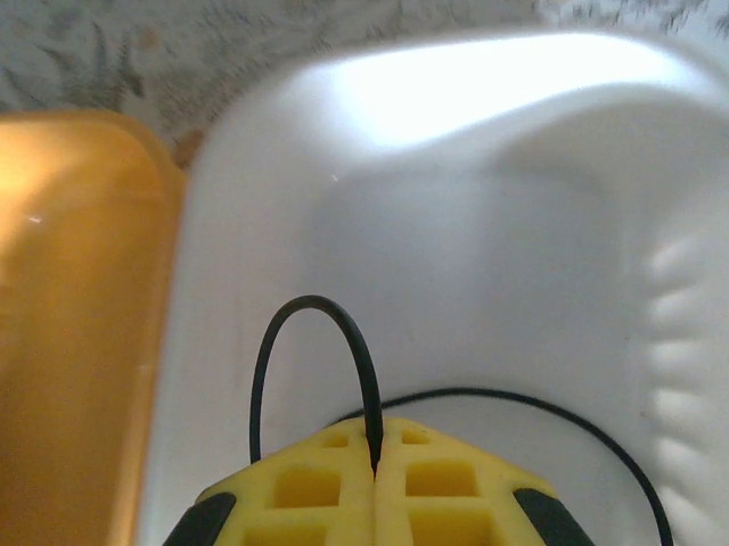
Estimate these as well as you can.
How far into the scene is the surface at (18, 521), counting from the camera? 8.6 inches
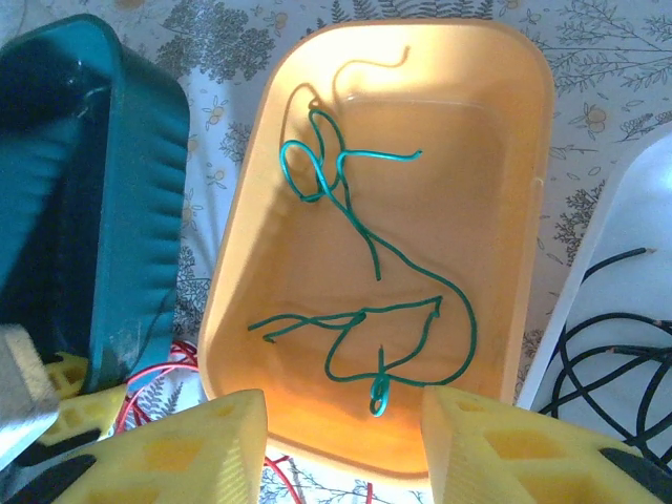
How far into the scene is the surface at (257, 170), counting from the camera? 9.8 inches
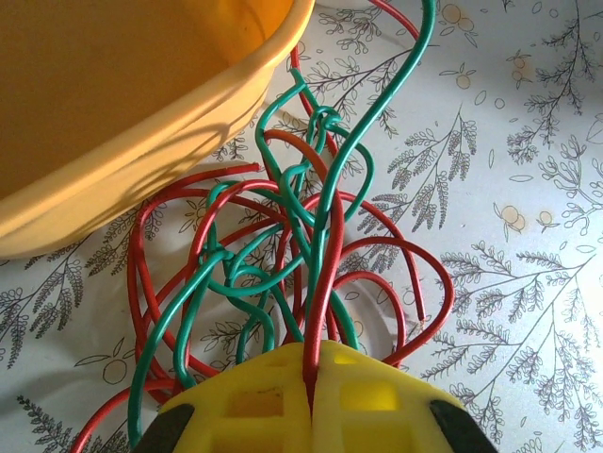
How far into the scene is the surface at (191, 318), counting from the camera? 4.5 inches
